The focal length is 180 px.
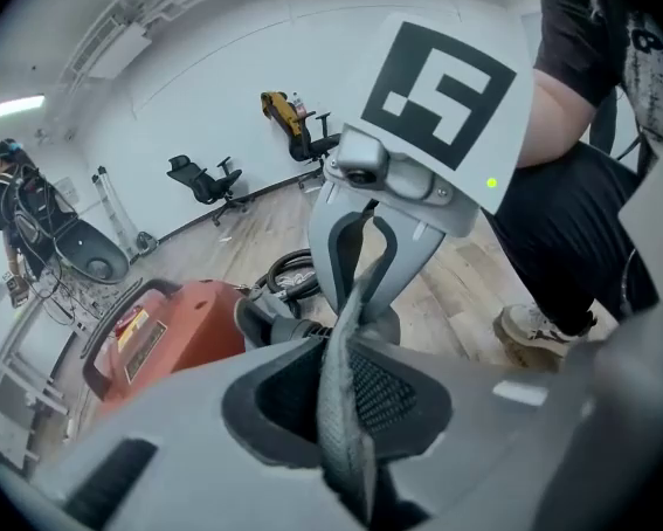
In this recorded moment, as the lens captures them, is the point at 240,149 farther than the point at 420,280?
Yes

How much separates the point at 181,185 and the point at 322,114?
7.674 feet

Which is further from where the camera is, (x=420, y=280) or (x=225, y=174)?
(x=225, y=174)

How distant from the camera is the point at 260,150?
1.970 metres

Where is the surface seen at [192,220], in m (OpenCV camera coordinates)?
(-2.376, -0.744, 2.474)

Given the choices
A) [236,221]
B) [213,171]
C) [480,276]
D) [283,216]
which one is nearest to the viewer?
[480,276]

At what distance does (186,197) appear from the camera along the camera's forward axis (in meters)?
2.202

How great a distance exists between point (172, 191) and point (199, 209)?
56.2 centimetres

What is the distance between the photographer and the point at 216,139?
1.770 metres

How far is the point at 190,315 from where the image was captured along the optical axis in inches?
4.54

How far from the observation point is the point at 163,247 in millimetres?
2235

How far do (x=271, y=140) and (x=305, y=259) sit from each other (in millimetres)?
2038

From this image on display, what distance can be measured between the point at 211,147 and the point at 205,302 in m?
2.802

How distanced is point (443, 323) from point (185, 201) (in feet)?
11.307

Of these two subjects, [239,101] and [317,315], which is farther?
[239,101]

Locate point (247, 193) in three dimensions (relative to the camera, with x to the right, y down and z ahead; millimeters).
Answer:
(-1244, -1057, 2326)

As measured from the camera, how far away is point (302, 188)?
1.953 meters

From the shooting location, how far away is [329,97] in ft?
5.412

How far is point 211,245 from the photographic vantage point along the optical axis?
148.6 centimetres

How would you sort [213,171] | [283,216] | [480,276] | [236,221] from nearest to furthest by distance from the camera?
[480,276], [283,216], [236,221], [213,171]

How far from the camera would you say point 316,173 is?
6.838 feet

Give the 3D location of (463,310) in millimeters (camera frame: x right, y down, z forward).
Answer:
(408, 144, 472)

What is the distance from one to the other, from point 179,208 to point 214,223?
3.832 feet
